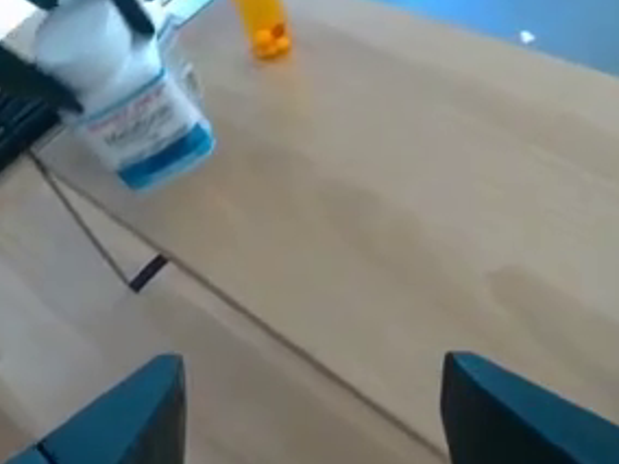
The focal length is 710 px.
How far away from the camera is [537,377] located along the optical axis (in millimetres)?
267

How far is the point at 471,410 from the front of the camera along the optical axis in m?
0.096

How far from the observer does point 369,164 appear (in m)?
0.354

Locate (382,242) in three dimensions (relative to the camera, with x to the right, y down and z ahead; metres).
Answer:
(0.032, 0.005, 0.321)

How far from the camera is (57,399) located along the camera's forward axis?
48.4 centimetres

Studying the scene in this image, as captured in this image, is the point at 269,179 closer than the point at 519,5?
Yes

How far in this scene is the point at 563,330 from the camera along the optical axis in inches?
10.87

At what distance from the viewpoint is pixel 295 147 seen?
0.371 meters

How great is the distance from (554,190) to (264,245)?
13.1cm

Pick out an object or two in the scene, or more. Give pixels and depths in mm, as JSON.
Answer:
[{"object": "orange bottle", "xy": [262, 9], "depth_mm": 394}]

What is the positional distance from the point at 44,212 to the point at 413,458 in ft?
1.249

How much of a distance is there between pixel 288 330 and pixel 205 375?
0.623 ft

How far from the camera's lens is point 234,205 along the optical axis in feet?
1.161

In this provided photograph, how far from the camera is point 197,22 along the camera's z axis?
0.454 metres

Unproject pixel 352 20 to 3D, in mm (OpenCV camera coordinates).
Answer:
(24, -124, 425)

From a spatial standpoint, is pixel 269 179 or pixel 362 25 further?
pixel 362 25

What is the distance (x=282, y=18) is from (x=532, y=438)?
361mm
